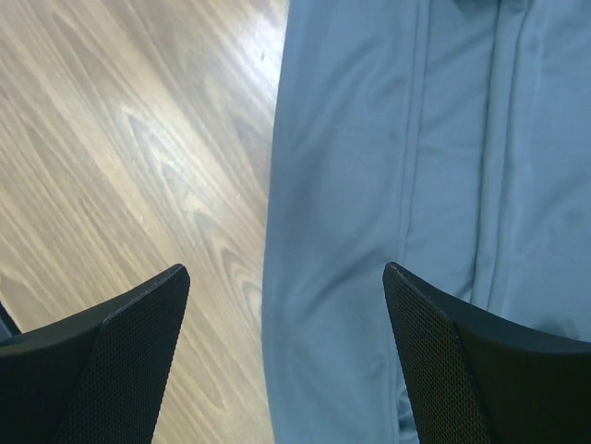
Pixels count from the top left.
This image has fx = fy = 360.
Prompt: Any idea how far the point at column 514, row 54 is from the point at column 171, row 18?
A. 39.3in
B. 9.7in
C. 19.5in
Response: B.

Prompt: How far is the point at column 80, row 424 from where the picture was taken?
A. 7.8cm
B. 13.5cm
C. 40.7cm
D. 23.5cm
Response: A.

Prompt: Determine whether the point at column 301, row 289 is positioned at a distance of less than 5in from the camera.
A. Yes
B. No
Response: B.

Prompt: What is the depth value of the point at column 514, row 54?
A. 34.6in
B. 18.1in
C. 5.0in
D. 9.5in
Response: D.

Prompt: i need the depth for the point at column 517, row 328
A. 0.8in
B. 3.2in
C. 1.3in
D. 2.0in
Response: B.

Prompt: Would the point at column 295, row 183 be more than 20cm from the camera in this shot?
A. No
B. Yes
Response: B.

